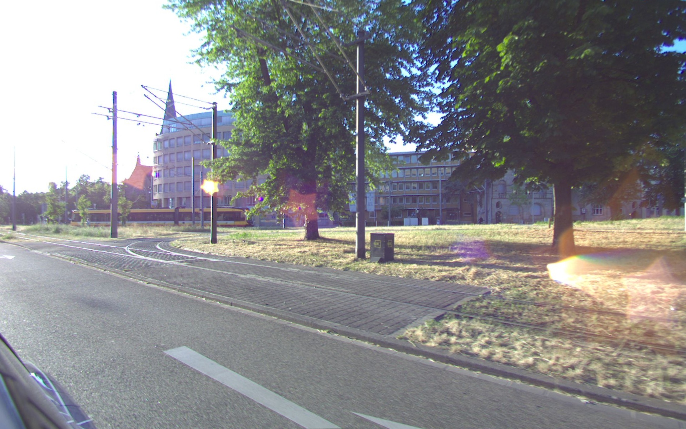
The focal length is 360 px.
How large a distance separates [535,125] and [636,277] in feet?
16.8

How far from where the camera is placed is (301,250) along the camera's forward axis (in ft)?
45.1

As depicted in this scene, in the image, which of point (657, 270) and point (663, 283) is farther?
point (657, 270)

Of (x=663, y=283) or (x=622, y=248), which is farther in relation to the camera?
(x=622, y=248)

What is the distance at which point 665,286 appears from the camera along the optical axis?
6.56 meters

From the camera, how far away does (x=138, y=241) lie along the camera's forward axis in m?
24.8

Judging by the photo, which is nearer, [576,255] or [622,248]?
[576,255]

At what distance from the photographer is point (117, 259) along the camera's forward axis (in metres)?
13.4

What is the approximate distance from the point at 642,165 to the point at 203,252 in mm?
15178

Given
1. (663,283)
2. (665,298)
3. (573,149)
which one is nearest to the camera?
(665,298)

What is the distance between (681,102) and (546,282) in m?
5.92

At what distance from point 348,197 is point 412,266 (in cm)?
681

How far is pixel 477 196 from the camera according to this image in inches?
3075

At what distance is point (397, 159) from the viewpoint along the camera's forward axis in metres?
19.7

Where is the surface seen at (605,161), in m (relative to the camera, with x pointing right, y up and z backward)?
(6.91, 1.30, -9.20)

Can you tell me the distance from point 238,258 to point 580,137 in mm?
12376

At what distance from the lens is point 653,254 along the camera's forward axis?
9.82 metres

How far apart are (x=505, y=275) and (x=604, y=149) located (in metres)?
4.80

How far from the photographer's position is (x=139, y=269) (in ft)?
35.8

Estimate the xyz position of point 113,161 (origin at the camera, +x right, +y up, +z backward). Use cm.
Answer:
(-1755, 396, -2790)

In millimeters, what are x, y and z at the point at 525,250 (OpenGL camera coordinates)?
(6111, -1157, -11575)

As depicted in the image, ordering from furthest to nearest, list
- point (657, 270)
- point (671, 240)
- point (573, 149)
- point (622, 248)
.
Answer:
point (671, 240), point (622, 248), point (573, 149), point (657, 270)

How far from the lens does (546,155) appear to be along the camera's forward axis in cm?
1035
